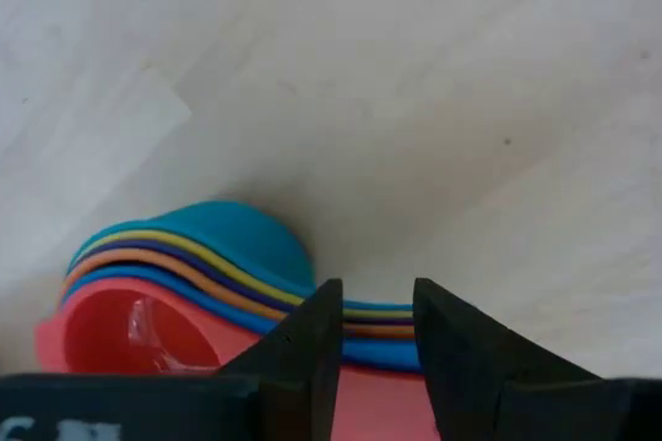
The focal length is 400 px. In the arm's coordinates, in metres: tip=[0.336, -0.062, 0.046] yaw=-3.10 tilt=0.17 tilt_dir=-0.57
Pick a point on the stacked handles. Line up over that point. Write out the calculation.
Stacked handles: pixel (375, 325)
Where the gripper would land: (383, 238)
Offset right in the picture ≈ 0.000 m
Offset up in the picture ≈ -0.007 m
Picture right, in the arm's axes = (cos(yaw), sin(yaw)) = (cos(-3.10), sin(-3.10)) = (-0.999, -0.042)
Picture up, in the arm's axes = (-sin(yaw), cos(yaw)) = (0.042, -0.999)
Move = offset right × picture right + offset up × picture up = 0.000 × (-0.999, -0.042) + (-0.007) × (0.042, -0.999) = (0.000, 0.007) m
Target = tip + move = (0.336, -0.062) + (0.000, 0.007) = (0.336, -0.055) m
Length of the move = √(0.000² + 0.007²) = 0.007 m
Already lined up (within 0.02 m)? 0.007 < 0.02, so yes
